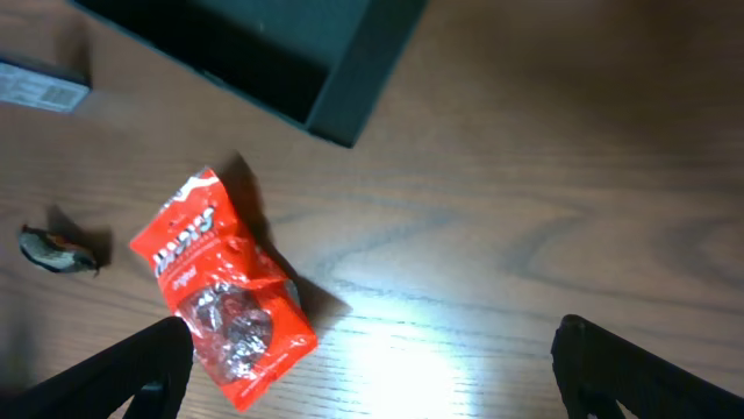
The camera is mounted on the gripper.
does the gripper need to shift right to line up with the dark snack at (52, 254)
Return a boolean. False
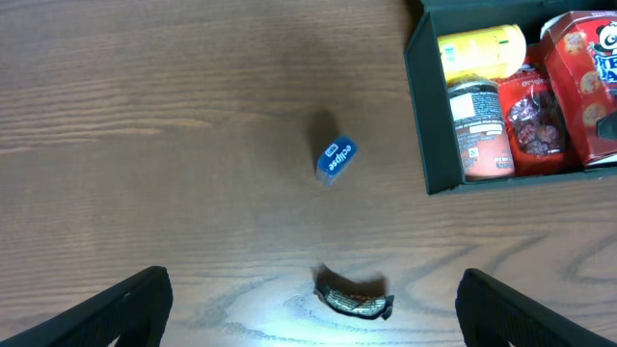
does the gripper need to shift right to line up with the small blue Eclipse gum pack
Return a boolean. True
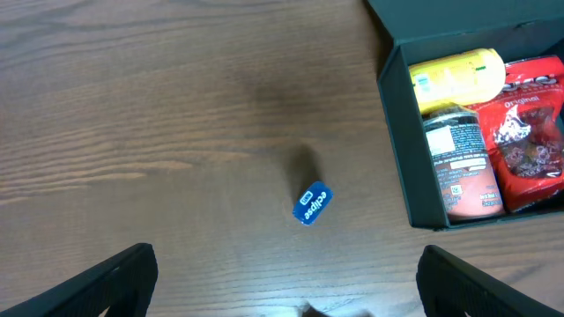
does the gripper need to shift right to line up with the small blue Eclipse gum pack
Return a boolean. True
